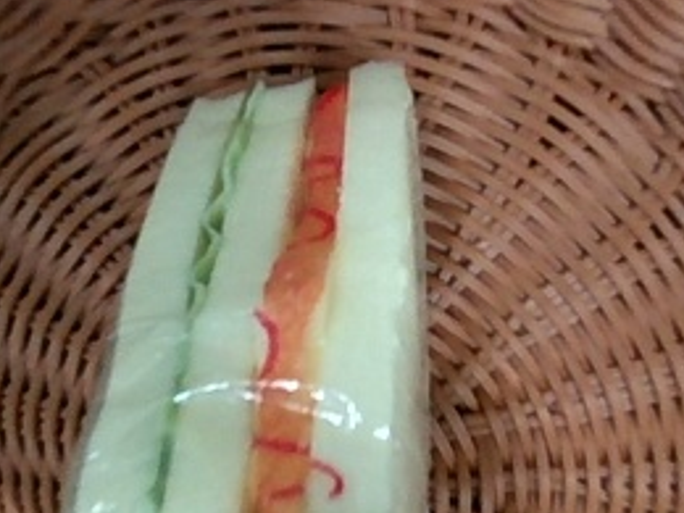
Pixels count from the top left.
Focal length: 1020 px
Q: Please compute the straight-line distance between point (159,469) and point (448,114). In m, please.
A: I get 0.109 meters.
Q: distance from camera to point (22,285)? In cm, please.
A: Estimated at 24.4 centimeters.
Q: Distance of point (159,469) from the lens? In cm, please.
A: 15.2 centimeters from the camera.
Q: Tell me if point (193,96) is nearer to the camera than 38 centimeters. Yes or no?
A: Yes
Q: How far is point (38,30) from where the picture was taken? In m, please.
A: 0.222 meters from the camera.
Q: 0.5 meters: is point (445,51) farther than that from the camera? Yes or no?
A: No
